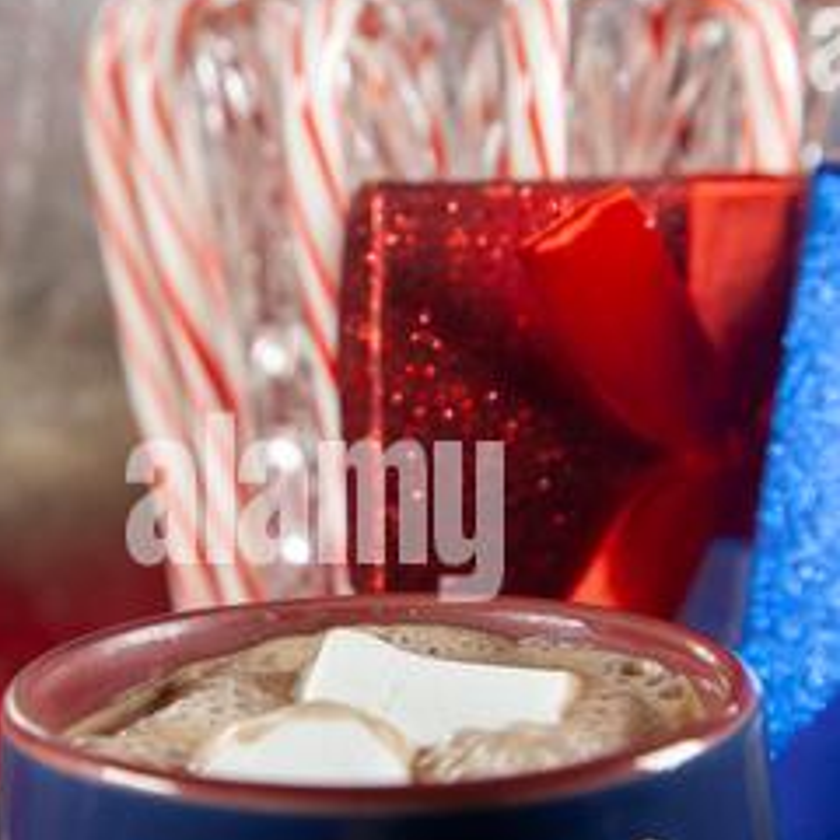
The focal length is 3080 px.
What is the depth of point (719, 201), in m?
0.45
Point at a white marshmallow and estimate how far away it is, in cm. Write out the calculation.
Location: (432, 687)
Edge pixels: (306, 673), (565, 705)
Size in pixels = √((565 − 306)² + (705 − 673)²) = 261 px
True size ≈ 3.0 cm
Distance = focal length × true size / size in pixels = 3080 × 3.0 / 261 = 35.4 cm
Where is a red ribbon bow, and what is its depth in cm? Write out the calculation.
Location: (666, 372)
Edge pixels: (631, 190), (673, 610)
Size in pixels = √((673 − 631)² + (610 − 190)²) = 422 px
True size ≈ 6.2 cm
Distance = focal length × true size / size in pixels = 3080 × 6.2 / 422 = 45.3 cm
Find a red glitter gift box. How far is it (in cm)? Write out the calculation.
Location: (575, 365)
Edge pixels: (344, 274), (764, 439)
Size in pixels = √((764 − 344)² + (439 − 274)²) = 451 px
True size ≈ 6.7 cm
Distance = focal length × true size / size in pixels = 3080 × 6.7 / 451 = 45.8 cm
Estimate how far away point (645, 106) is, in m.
0.53
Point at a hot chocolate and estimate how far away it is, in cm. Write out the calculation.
Location: (397, 708)
Edge pixels: (75, 729), (698, 694)
Size in pixels = √((698 − 75)² + (729 − 694)²) = 624 px
True size ≈ 7.2 cm
Distance = focal length × true size / size in pixels = 3080 × 7.2 / 624 = 35.5 cm
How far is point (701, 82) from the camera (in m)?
0.53
